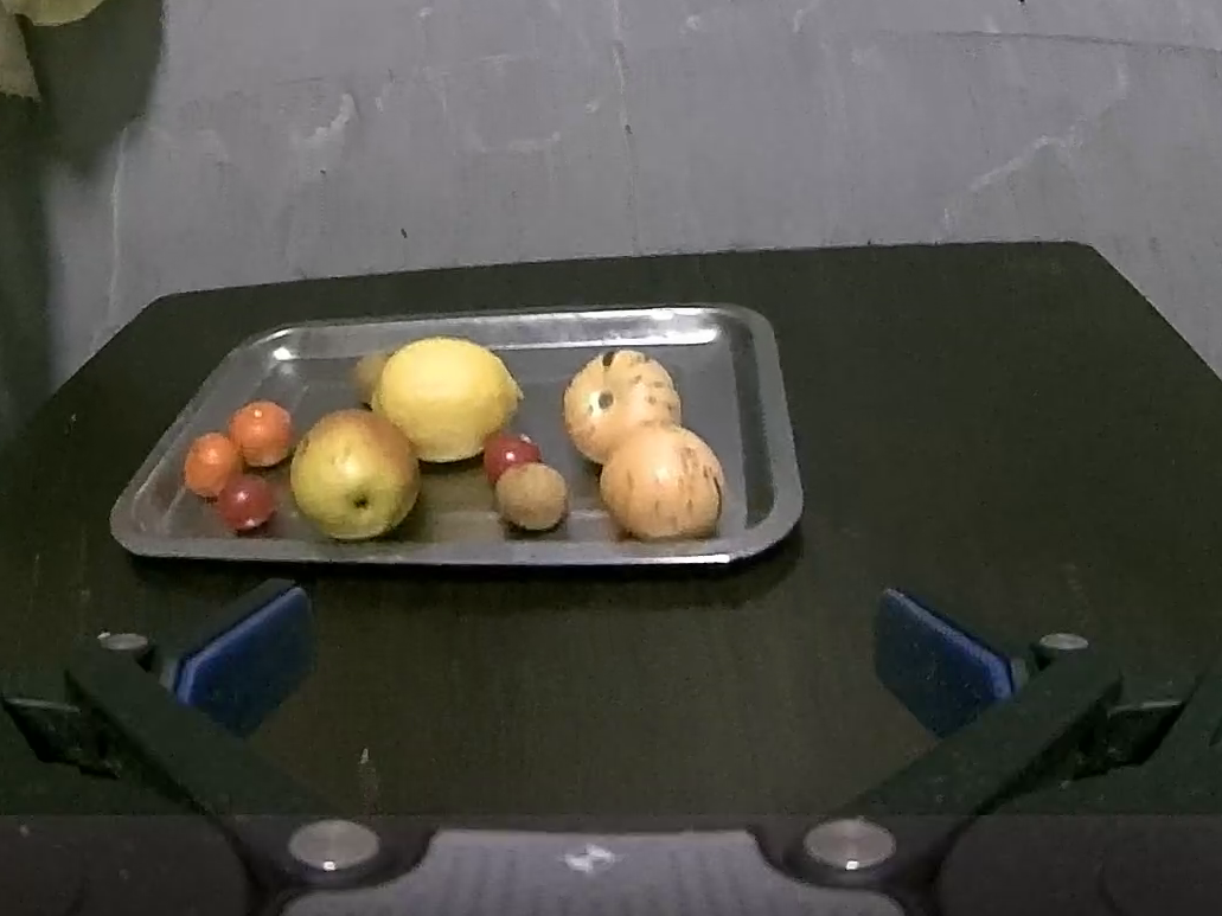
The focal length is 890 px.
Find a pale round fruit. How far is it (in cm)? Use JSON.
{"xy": [659, 487], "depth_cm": 36.2}
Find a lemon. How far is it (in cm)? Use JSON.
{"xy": [449, 391], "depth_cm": 38.4}
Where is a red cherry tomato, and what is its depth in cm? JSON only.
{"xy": [509, 450], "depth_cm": 38.5}
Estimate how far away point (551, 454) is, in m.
0.44
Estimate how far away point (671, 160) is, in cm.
55.2
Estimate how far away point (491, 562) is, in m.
0.37
